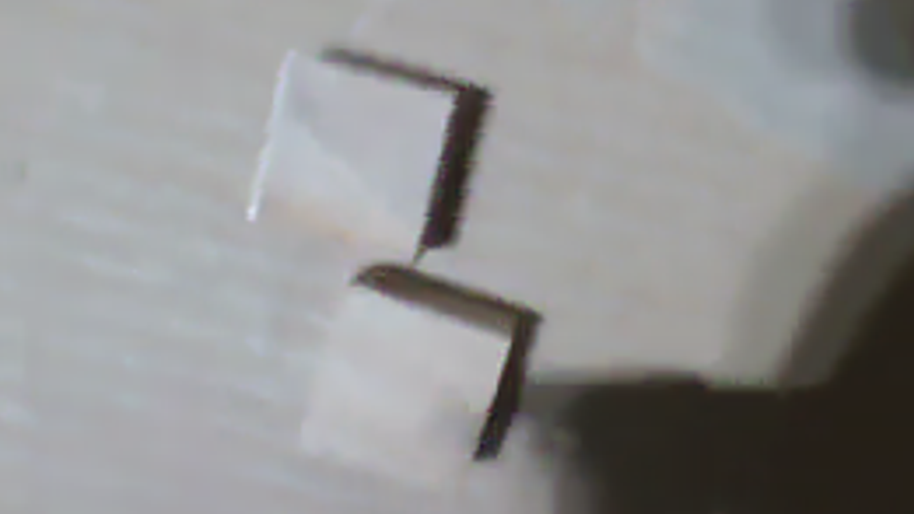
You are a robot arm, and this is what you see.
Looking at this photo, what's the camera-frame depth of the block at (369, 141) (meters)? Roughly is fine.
It's about 0.29 m away.

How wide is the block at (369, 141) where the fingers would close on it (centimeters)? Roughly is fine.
My estimate is 4 cm.

